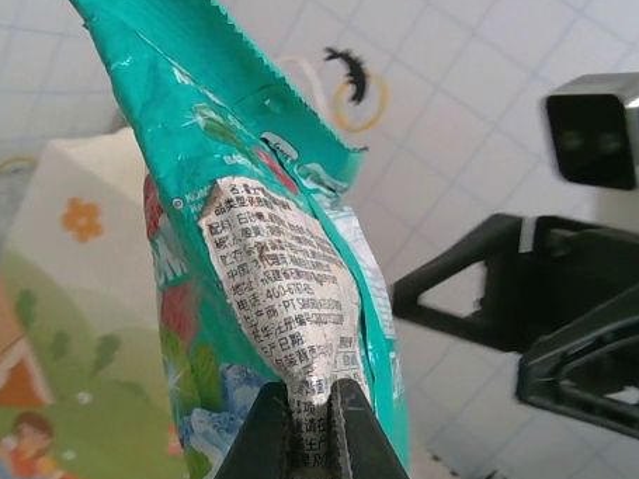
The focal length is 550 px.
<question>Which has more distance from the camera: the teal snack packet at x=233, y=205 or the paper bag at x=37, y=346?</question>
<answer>the paper bag</answer>
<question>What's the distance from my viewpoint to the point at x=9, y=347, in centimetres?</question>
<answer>33.6 centimetres</answer>
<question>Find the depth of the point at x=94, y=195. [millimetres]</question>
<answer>297 millimetres</answer>
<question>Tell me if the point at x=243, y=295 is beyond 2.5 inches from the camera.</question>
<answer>yep</answer>
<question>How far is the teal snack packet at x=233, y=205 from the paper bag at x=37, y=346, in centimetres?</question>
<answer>29.9 centimetres</answer>
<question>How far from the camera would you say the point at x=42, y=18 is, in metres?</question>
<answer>0.603 metres</answer>
